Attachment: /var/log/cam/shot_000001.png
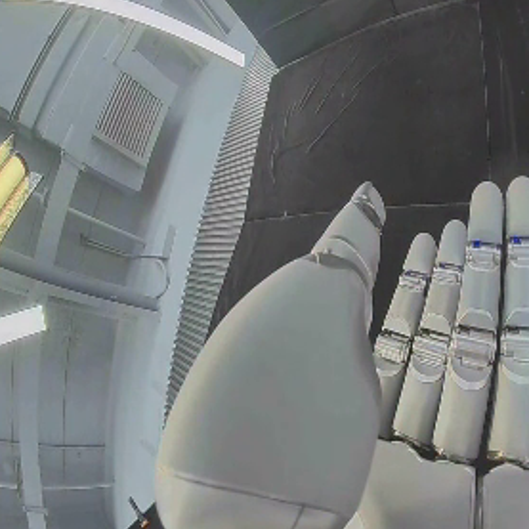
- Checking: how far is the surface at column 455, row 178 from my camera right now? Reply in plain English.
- That's 57cm.
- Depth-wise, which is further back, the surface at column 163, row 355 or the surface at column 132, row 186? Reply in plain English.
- The surface at column 132, row 186, I'd say.
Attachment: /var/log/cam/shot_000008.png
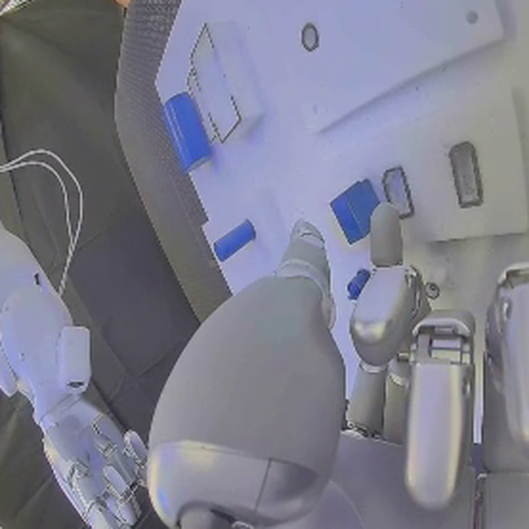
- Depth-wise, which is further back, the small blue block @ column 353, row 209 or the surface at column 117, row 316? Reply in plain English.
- the surface at column 117, row 316
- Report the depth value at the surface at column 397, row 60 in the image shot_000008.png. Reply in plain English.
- 9cm from the camera.
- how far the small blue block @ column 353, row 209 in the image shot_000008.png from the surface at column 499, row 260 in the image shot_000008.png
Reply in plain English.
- About 8cm apart.
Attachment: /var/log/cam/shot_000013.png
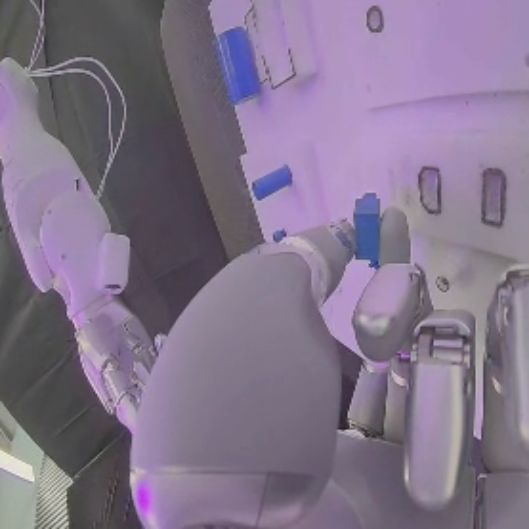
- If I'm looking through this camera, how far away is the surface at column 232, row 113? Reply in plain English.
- Somewhere near 34cm.
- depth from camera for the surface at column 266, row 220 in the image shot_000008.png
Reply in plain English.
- Maybe 22cm.
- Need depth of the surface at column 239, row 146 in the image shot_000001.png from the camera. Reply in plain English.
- Estimated at 148cm.
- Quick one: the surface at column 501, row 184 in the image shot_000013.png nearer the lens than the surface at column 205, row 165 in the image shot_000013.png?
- Yep.
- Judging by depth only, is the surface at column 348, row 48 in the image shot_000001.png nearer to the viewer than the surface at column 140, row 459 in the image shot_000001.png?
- Yep.
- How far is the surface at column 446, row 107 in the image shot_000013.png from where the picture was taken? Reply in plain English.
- 10cm or so.
